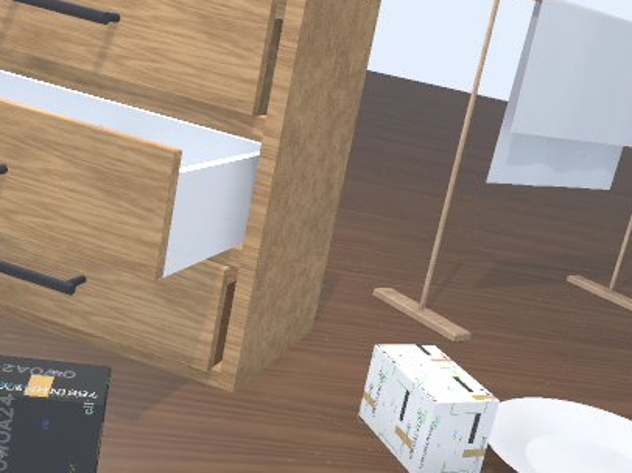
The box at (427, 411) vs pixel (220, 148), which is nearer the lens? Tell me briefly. The box at (427, 411) sits closer.
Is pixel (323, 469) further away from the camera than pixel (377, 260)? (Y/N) N.
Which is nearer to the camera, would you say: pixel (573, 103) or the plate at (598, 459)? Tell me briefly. Closer: the plate at (598, 459)
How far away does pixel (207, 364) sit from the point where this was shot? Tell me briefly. Estimated at 32.7 inches.
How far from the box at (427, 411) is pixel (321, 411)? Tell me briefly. I get 5.4 inches.
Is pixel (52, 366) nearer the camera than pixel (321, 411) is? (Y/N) Y.
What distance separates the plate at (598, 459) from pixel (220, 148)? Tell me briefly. Straight line: 19.1 inches.
